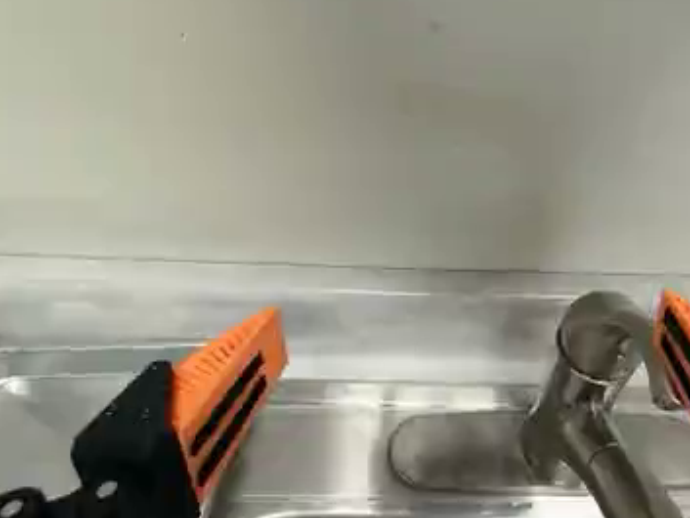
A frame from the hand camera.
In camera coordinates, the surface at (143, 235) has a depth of 40.9 cm.
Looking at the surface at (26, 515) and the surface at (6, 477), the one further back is the surface at (6, 477).
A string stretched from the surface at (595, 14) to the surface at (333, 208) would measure 21.5 cm.
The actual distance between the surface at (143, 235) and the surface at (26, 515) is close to 30.4 cm.
